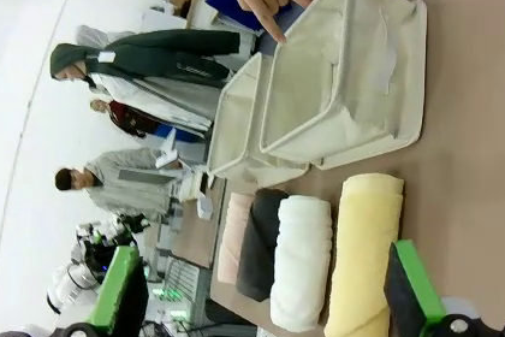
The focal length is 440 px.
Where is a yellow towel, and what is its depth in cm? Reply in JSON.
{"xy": [370, 202], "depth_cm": 50.7}
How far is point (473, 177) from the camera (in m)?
0.437
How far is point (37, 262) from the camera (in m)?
4.551
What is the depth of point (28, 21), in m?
5.206
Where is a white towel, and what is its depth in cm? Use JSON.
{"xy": [303, 244], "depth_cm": 64.4}
